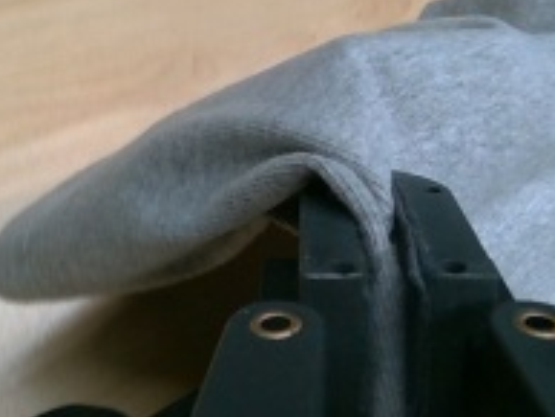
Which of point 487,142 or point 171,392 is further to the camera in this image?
point 171,392

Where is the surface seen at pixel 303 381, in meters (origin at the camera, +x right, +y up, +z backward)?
(0.003, -0.017, -0.062)

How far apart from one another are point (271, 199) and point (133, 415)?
113mm

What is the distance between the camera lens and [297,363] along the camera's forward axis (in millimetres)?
65

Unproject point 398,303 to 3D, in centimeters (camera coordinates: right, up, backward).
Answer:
(1.7, -1.3, -8.8)

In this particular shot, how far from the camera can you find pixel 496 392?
69 millimetres

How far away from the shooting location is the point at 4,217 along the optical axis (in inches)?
7.93

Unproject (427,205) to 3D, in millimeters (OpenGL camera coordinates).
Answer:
(23, 0, -94)

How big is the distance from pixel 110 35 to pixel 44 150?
59 millimetres

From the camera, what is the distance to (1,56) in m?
0.228

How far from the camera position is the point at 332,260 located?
8.2 cm

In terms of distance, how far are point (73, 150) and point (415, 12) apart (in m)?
0.188

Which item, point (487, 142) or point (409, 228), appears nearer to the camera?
point (409, 228)

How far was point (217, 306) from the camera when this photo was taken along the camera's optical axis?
210 millimetres

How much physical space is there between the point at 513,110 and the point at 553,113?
15mm

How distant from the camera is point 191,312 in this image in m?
0.206

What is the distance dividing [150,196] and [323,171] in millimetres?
32

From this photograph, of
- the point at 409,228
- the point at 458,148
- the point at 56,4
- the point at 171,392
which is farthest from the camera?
the point at 56,4

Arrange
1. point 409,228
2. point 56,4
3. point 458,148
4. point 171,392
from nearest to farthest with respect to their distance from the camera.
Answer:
point 409,228 < point 458,148 < point 171,392 < point 56,4

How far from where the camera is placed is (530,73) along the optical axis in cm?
13.6

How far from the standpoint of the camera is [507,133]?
12.7 cm

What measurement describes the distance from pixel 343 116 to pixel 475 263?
4.2 centimetres
